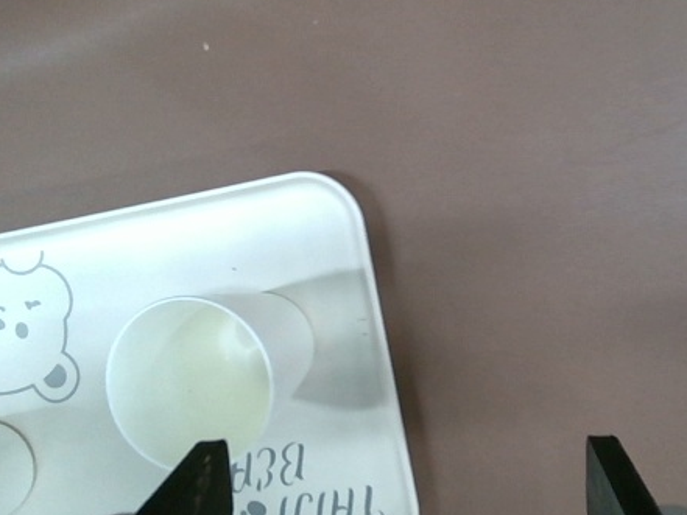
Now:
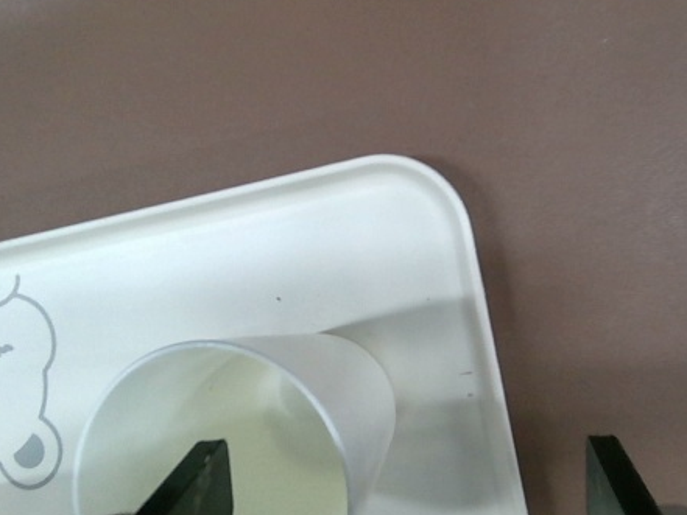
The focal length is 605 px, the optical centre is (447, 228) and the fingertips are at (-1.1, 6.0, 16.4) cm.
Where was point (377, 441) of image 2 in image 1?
[296, 360]
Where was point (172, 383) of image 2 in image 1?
[161, 326]
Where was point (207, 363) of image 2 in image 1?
[186, 311]
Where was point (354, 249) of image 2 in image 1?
[285, 236]
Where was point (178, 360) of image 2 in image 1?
[165, 310]
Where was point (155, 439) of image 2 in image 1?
[149, 363]
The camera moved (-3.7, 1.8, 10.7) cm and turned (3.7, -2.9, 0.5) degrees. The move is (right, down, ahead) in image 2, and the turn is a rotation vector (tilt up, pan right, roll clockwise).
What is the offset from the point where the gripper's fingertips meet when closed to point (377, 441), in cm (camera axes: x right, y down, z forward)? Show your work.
Match in image 1: (296, 360)
Lens distortion: small
With the camera's turn undone = (296, 360) rotated by (-3.7, 2.9, -0.5) degrees = (327, 401)
Parallax in x = 327 - 377 = -50 px
Pixels from centre = 327 - 447 = -120 px
Depth = (focal length * move right - pixels from centre * move ahead) / parallax = (605 * (-3.7) - (-120) * 10.7) / (-50) = (-2238.5 - (-1284)) / (-50) = -954.5 / (-50) = 19.1 cm
Right of the camera = (x - centre x) * depth / focal length = (377 - 447) * 19.1 / 605 = -2.2 cm
Down from the camera = (y - centre y) * depth / focal length = (441 - 228) * 19.1 / 605 = 6.7 cm
Offset = (right, down, depth) - fingertips = (-2.2, 6.7, 19.1) - (-1.1, 6.0, 16.4) = (-1.1, 0.7, 2.7) cm
Between the fingers? no
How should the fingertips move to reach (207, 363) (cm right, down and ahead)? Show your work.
Match in image 1: (186, 311)
Lens distortion: small, but the point shifts too little to triangulate reliably
Depth by eye ≈ 19.7 cm
Right of the camera = (x - centre x) * depth / focal length = (207 - 447) * 19.7 / 605 = -7.8 cm
Down from the camera = (y - centre y) * depth / focal length = (363 - 228) * 19.7 / 605 = 4.4 cm
Offset = (right, down, depth) - fingertips = (-7.8, 4.4, 19.7) - (-1.1, 6.0, 16.4) = (-6.7, -1.6, 3.3) cm
Between the fingers? no
